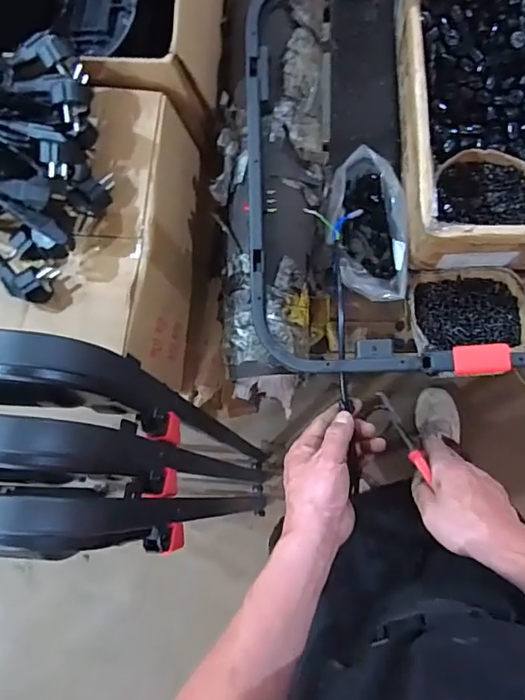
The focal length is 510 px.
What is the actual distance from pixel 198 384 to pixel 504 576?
501 mm

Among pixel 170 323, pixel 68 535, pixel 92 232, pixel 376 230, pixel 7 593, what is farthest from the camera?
pixel 7 593

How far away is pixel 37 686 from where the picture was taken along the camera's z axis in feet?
5.175

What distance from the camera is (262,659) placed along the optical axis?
1.447ft

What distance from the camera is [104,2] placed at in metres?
0.618

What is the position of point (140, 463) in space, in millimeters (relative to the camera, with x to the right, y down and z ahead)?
(-129, 122, 584)

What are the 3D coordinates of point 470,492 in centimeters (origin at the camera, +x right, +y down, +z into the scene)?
(20.4, 13.7, 48.9)

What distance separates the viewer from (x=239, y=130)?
2.047 feet

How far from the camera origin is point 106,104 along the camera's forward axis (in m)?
0.590

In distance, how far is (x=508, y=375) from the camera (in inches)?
52.82

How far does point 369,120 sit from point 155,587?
4.509 ft

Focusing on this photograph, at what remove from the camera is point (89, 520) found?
0.511 meters

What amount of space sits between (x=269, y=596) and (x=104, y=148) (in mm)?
495

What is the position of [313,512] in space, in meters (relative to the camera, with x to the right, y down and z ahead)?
(0.051, 0.152, 0.490)

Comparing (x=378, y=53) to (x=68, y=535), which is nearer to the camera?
(x=68, y=535)

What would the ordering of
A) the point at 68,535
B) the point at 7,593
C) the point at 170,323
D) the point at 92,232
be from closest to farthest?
the point at 68,535, the point at 92,232, the point at 170,323, the point at 7,593

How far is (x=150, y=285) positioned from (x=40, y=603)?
1352mm

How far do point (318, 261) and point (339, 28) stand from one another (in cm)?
42.9

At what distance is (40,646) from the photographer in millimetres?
1578

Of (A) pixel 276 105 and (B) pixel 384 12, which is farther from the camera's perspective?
(B) pixel 384 12

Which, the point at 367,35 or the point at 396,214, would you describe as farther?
the point at 367,35

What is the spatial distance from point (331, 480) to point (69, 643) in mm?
1425

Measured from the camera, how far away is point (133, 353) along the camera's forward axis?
574mm
